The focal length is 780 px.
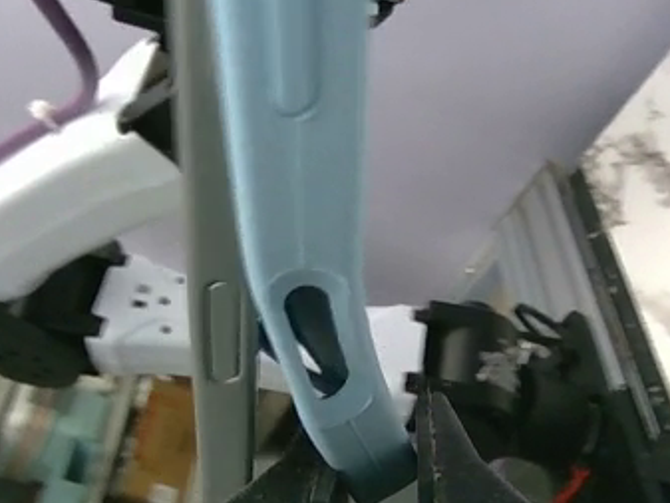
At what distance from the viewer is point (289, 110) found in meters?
0.08

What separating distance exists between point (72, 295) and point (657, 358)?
1.206ft

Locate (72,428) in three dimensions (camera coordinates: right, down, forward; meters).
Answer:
(-0.752, 0.513, 2.308)

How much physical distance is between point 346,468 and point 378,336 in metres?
0.37

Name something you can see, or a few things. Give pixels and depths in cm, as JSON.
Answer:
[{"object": "light blue phone case", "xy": [305, 124], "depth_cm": 7.8}]

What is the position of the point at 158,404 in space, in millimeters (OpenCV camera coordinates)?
(-547, 480, 2478)

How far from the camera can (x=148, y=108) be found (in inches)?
11.90

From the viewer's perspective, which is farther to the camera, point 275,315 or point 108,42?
point 108,42

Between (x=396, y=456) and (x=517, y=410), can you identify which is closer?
(x=396, y=456)

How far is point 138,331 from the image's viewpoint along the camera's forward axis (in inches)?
18.18

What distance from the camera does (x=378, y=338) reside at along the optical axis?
0.47 meters

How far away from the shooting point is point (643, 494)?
1.500ft

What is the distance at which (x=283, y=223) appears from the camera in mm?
85

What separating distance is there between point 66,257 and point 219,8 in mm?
349

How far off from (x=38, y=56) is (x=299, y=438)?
630 mm

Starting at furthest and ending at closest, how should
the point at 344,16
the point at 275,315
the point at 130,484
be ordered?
the point at 130,484, the point at 275,315, the point at 344,16

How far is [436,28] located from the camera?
2.158ft

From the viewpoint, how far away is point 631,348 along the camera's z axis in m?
0.53
